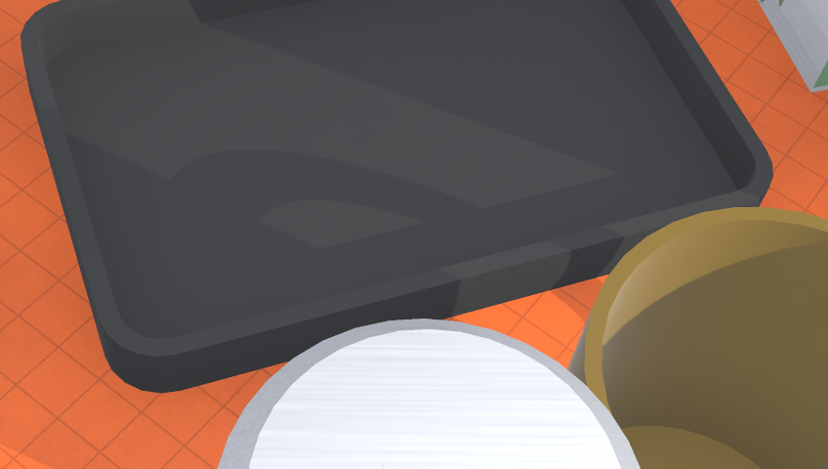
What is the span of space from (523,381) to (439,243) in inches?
6.79

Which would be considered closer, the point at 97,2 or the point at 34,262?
the point at 34,262

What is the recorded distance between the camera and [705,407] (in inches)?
12.03

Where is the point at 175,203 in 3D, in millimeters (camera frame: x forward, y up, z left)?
(338, 8, 60)

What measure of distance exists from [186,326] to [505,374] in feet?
0.536

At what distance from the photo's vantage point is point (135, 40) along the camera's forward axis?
36.8 cm

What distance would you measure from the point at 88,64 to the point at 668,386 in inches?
6.89

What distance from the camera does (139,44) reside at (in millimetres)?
367

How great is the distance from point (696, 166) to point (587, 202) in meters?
0.034

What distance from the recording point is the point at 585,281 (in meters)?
0.341

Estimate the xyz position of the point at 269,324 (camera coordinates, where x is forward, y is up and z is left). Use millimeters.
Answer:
(305, -20, 33)

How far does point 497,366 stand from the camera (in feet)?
0.554

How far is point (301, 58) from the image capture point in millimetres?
371

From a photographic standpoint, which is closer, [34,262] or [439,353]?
[439,353]

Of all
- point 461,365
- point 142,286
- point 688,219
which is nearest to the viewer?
point 461,365

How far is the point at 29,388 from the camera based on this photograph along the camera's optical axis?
308 mm

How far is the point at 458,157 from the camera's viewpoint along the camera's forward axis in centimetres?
35.6

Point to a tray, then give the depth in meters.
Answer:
(363, 161), 0.352 meters
